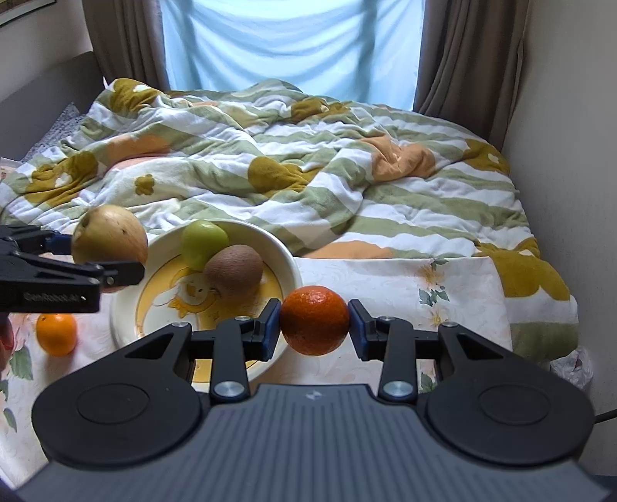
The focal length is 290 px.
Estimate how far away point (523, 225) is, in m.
0.602
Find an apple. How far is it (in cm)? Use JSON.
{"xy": [202, 239], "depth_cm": 27.5}
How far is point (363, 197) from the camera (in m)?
0.704
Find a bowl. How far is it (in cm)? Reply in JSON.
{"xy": [144, 307], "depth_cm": 26.5}
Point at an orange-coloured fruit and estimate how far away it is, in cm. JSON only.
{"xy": [313, 317], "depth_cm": 11.9}
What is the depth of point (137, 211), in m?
0.645
